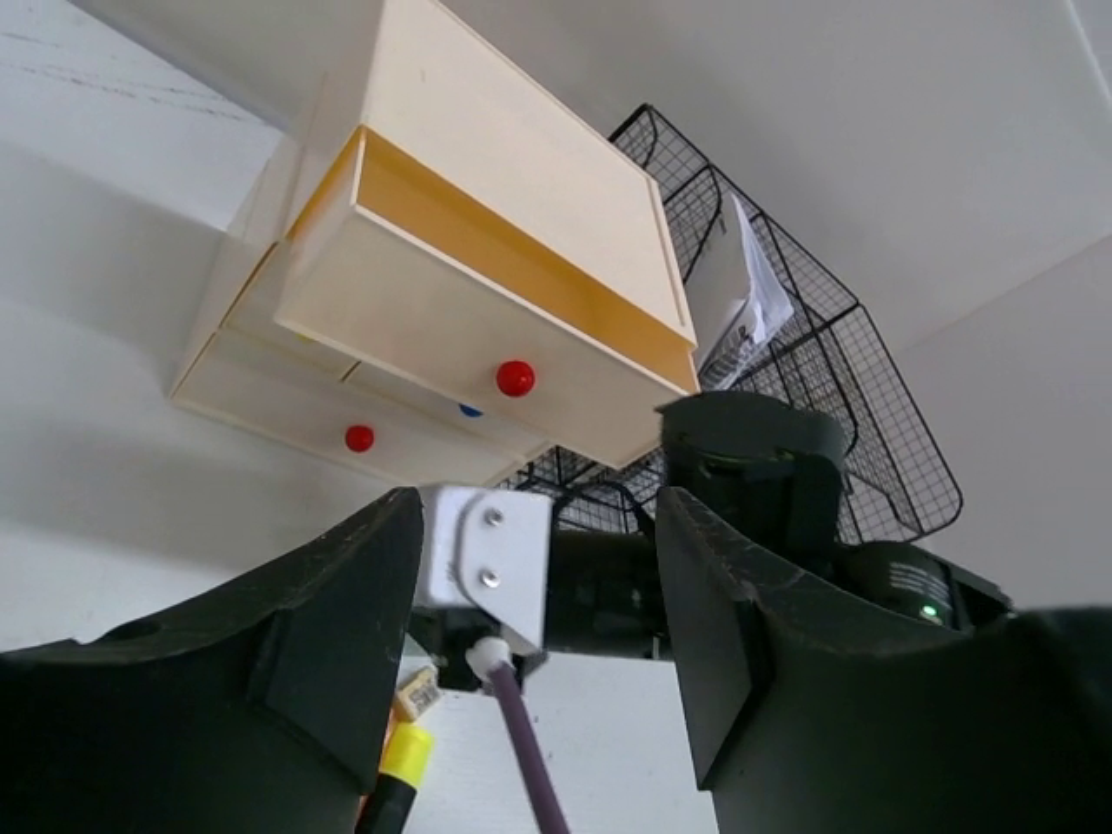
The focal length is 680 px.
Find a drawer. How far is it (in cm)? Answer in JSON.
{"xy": [240, 383], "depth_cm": 41.2}
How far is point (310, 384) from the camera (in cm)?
41.8
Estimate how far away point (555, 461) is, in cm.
65.5
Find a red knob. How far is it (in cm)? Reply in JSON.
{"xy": [515, 377], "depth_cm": 33.3}
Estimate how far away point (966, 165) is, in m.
0.74
